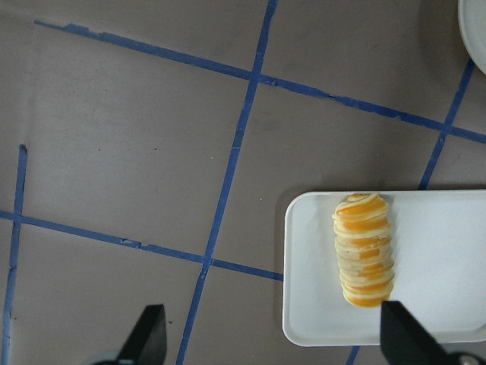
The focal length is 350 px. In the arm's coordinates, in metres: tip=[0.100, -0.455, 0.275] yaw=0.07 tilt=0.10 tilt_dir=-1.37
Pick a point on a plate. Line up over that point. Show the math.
Plate: pixel (437, 226)
Where the gripper would land: (251, 183)
Gap right in the image: about 0.235 m
Gap up in the image: about -0.063 m
Image right, in the arm's axes = (cos(yaw), sin(yaw)) = (cos(0.07), sin(0.07)) = (0.998, 0.070)
Image up, in the arm's axes = (-sin(yaw), cos(yaw)) = (-0.070, 0.998)
Move = gap right * image right + gap up * image up = 0.235 * (0.998, 0.070) + (-0.063) * (-0.070, 0.998) = (0.239, -0.046) m
New position = tip + move = (0.100, -0.455) + (0.239, -0.046) = (0.339, -0.501) m
Distance to move = sqrt(0.239^2 + (-0.046)^2) = 0.243 m
Lined up already (within 0.02 m)? 0.243 >= 0.02, so no
